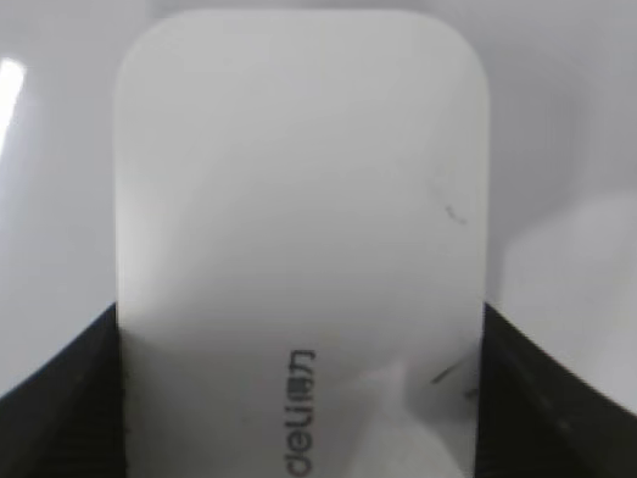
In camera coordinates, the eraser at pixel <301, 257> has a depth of 0.098 meters.
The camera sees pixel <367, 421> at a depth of 0.102 meters.
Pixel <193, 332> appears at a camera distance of 0.100 meters.
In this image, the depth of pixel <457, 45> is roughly 0.094 meters.
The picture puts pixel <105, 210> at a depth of 0.159 meters.
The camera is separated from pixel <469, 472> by 0.105 meters.
